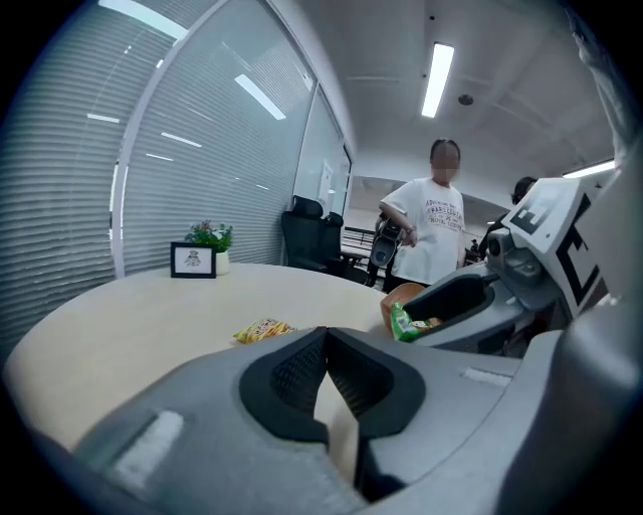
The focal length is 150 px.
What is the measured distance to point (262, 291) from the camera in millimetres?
420

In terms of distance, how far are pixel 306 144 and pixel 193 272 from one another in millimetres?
1308

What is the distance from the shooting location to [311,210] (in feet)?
4.124

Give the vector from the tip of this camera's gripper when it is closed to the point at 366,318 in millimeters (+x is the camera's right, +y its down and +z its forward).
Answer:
(101, 104, 251)

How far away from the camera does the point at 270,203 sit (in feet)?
3.172

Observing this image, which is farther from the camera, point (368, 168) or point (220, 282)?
point (368, 168)

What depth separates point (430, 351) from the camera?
0.058 m

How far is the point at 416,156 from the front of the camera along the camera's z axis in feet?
7.716

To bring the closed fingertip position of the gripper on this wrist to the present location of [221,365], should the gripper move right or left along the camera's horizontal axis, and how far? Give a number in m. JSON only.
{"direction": "left", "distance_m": 0.053}

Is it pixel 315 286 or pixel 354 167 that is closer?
pixel 315 286

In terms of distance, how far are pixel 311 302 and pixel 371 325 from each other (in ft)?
0.548

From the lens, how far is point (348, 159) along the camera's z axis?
2.504m

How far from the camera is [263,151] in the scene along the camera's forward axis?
2.536ft

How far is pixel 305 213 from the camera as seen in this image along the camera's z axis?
4.025ft

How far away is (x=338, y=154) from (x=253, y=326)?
7.517ft

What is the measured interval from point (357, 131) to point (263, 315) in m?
3.360

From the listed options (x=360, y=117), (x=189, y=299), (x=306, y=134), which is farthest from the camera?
(x=360, y=117)

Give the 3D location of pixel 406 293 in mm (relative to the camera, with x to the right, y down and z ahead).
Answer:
(223, 100, 372)

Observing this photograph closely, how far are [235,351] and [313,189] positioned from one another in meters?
1.611

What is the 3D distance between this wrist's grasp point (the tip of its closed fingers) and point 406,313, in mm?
91

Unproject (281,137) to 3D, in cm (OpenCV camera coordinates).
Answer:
(-28.3, -81.1, 86.1)

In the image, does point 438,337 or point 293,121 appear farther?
point 293,121

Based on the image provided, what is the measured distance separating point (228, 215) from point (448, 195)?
1246 mm

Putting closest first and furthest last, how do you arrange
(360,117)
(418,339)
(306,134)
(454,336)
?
1. (454,336)
2. (418,339)
3. (306,134)
4. (360,117)

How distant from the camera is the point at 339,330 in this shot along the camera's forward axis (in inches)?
3.94

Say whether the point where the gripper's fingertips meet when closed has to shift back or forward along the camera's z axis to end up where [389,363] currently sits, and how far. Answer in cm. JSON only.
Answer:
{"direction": "back", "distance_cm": 5.5}

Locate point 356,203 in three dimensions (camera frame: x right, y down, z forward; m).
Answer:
(0.728, -1.165, 3.223)
